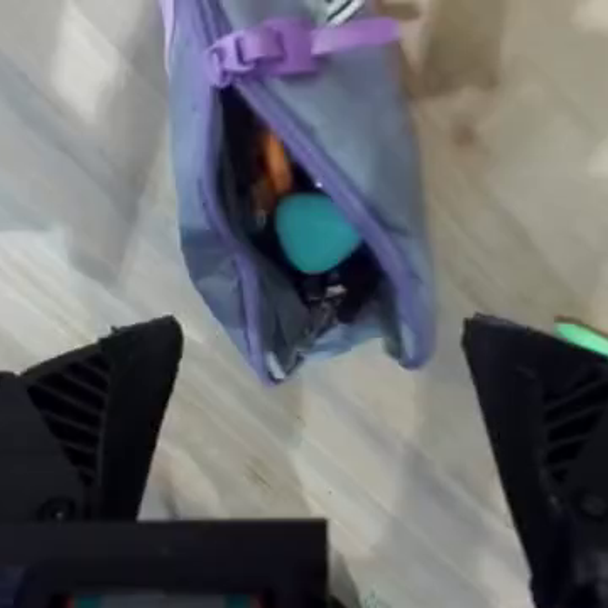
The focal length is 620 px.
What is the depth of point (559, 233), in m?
0.313
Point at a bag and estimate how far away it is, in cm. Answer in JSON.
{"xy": [286, 95], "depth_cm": 20.5}
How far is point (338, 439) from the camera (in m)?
0.404
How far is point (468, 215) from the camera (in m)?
0.315
